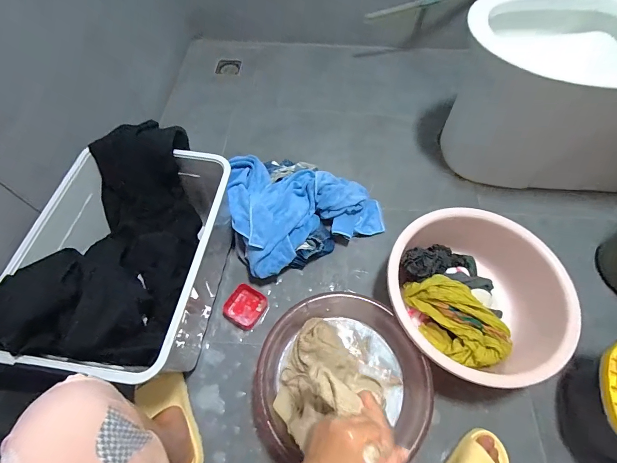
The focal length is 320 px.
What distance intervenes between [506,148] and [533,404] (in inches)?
26.93

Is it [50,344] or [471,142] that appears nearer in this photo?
[50,344]

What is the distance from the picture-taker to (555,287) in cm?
68.5

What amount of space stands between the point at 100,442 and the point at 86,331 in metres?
0.28

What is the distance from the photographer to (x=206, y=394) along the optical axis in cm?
71.2

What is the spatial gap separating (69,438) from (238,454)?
1.533 ft

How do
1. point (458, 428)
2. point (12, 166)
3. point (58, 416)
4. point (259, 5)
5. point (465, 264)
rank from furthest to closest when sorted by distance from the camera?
point (259, 5) > point (465, 264) > point (458, 428) > point (12, 166) > point (58, 416)

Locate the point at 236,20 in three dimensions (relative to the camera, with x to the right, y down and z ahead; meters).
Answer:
(-0.267, -0.775, 1.171)

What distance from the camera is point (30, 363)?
1.571 ft

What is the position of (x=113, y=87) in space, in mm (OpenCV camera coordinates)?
(-548, -404, 890)

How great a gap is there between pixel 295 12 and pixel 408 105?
59.6cm

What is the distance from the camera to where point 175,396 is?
0.66 metres

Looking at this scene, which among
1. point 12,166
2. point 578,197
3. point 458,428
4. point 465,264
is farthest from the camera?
point 578,197

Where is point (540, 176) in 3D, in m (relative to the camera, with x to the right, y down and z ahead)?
(0.700, -0.167, 0.973)

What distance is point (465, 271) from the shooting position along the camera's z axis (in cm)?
81.1

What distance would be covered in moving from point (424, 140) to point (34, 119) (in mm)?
1047

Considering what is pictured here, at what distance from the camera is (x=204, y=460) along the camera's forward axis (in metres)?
0.64

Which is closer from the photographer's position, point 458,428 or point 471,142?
point 458,428

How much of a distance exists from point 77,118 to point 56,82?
8.1cm

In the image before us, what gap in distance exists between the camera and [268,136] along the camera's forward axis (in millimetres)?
1097

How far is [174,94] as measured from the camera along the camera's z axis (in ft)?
3.54

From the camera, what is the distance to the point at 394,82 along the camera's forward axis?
1.39 m

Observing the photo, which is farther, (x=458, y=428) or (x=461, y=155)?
(x=461, y=155)
